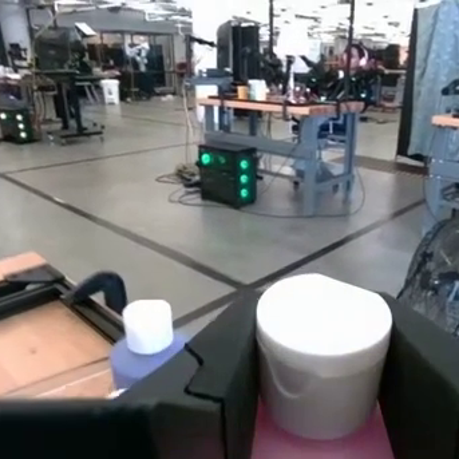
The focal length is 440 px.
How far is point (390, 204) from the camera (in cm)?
369.1
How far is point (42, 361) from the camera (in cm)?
46.2
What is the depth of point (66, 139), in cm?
562.4
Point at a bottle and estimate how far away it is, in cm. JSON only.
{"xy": [150, 345], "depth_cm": 24.6}
